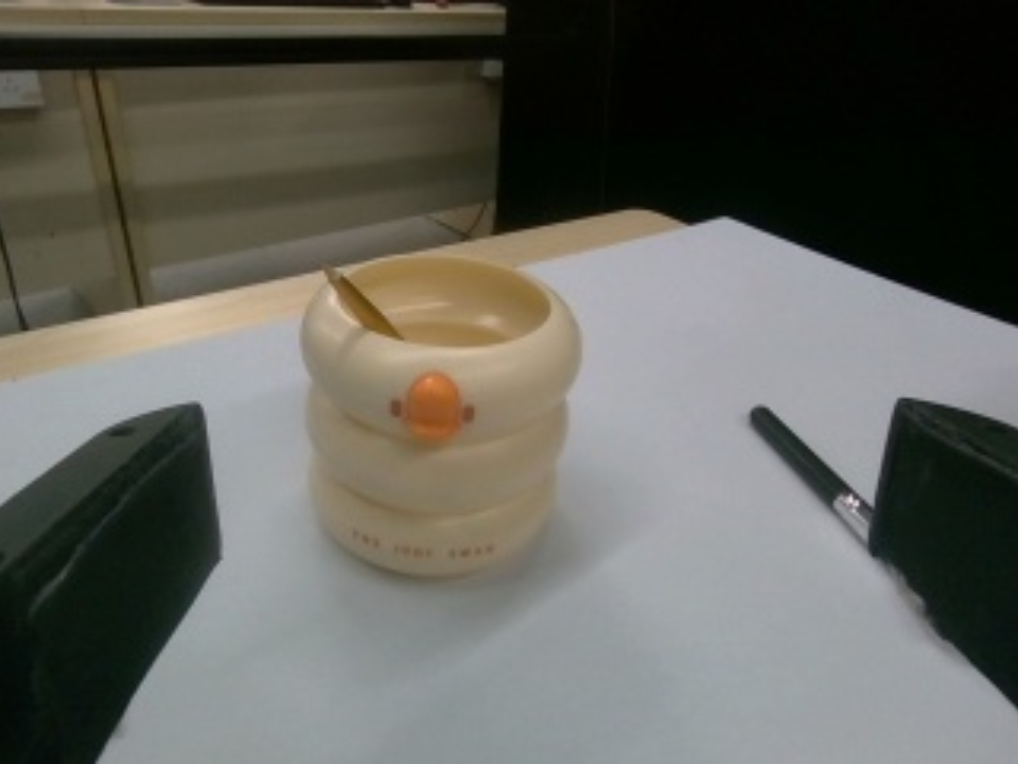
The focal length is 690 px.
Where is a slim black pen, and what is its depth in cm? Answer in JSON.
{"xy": [812, 469], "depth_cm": 32.9}
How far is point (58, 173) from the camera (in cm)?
123.1
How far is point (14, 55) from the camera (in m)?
0.844
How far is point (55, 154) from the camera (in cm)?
121.3
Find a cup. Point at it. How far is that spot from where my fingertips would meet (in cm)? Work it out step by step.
Where the fingertips would meet: at (534, 427), depth: about 11.4 cm
Cup: at (434, 405), depth: about 21.2 cm
Ahead = object depth - fingertip depth = 21.2 - 11.4 = 9.8 cm
Right of the fingertips: about -2.2 cm
Down from the fingertips: about 0.0 cm
Distance = sqrt(ahead^2 + right^2 + down^2) = sqrt(9.8^2 + (-2.2)^2 + 0.0^2) = 10.0 cm
